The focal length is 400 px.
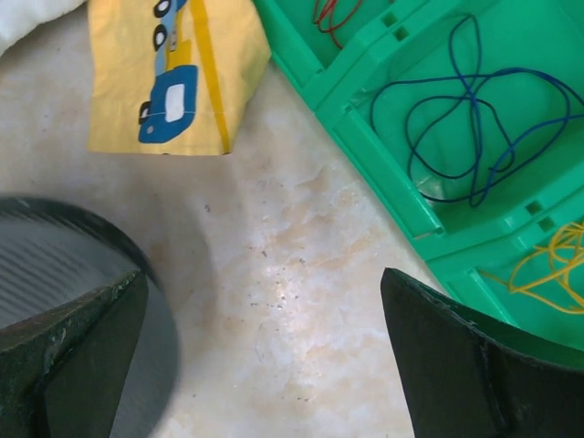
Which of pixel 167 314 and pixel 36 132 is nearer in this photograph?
pixel 167 314

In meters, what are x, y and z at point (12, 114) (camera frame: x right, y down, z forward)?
(-0.237, -0.089, 0.321)

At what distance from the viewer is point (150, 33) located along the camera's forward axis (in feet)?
0.910

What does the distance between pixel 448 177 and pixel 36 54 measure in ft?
1.106

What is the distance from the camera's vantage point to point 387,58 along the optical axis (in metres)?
0.208

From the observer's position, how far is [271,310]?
304mm

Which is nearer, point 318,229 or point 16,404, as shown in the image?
point 16,404

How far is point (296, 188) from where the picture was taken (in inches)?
11.67

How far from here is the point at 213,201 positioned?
1.000 feet

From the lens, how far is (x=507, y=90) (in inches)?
10.70

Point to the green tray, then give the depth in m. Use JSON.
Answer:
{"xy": [360, 136], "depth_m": 0.245}

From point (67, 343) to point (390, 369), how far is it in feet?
0.841

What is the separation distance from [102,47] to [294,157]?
173 mm

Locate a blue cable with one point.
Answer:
(475,113)

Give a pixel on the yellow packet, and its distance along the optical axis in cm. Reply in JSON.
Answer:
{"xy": [169, 82], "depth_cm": 25.2}

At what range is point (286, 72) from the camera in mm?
259

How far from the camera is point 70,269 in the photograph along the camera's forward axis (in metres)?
0.215

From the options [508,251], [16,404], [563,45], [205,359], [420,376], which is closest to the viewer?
[16,404]

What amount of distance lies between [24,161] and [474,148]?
356mm

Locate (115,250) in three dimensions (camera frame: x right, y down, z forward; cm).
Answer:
(-10.2, 1.8, 22.3)
